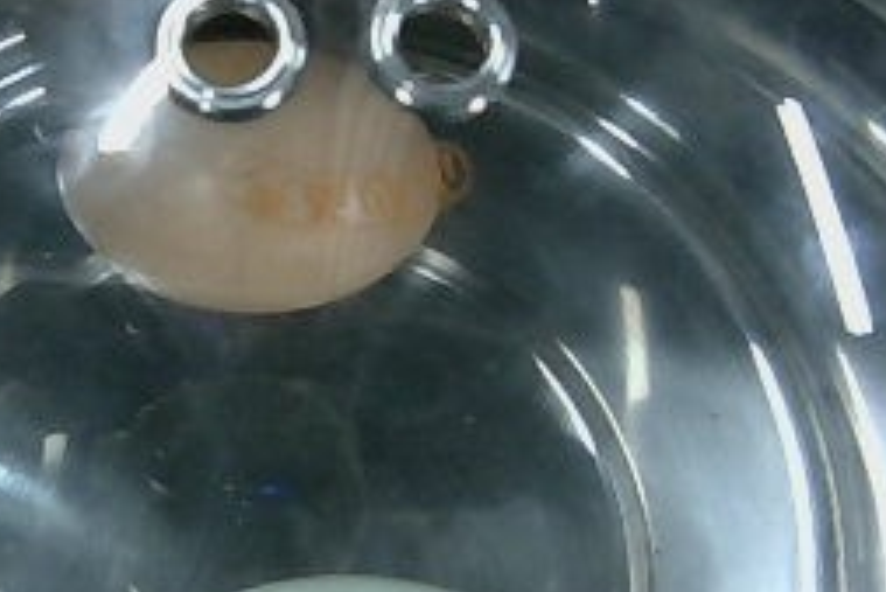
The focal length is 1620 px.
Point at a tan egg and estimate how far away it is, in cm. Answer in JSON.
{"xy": [281, 211], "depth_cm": 25.4}
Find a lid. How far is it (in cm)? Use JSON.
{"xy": [211, 176], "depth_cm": 25.1}
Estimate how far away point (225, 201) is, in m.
0.253
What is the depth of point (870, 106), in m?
0.198
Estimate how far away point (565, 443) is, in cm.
27.5
